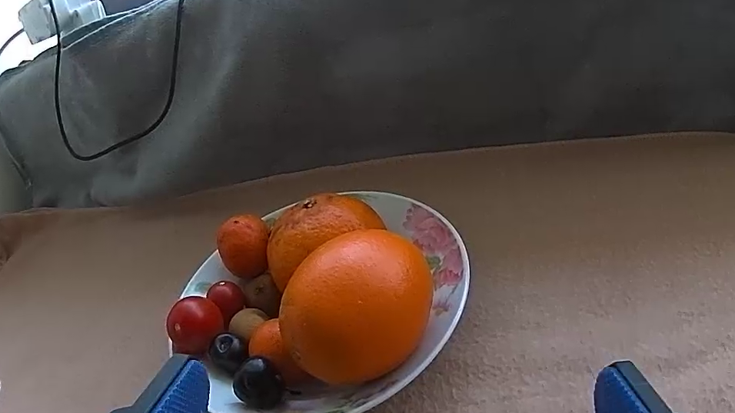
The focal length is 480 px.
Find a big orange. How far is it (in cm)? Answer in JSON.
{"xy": [354, 310], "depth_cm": 18.6}
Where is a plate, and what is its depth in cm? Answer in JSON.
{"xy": [311, 407], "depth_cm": 20.8}
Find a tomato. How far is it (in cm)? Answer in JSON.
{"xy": [192, 324], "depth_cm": 23.4}
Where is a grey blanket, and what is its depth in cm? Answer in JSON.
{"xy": [533, 24], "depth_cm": 29.2}
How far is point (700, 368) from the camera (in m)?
0.19
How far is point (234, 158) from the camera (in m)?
0.38
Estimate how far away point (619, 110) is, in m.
0.32
